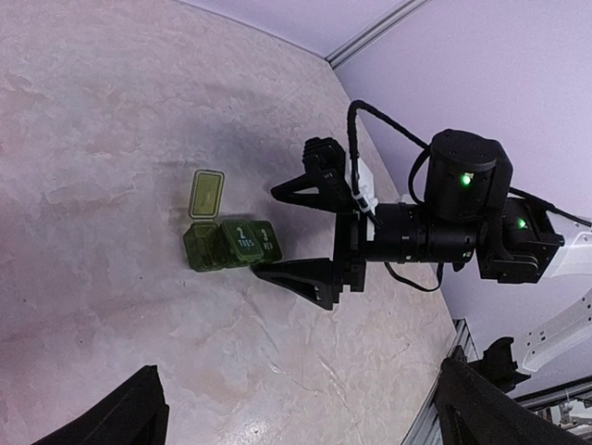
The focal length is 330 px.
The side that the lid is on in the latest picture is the left.
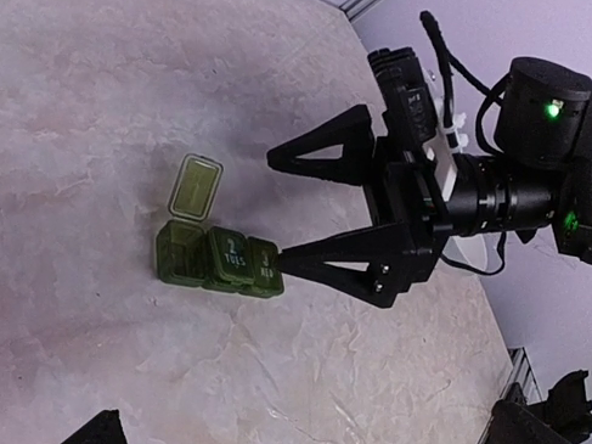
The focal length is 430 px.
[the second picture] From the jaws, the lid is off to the left as seen in the photo.
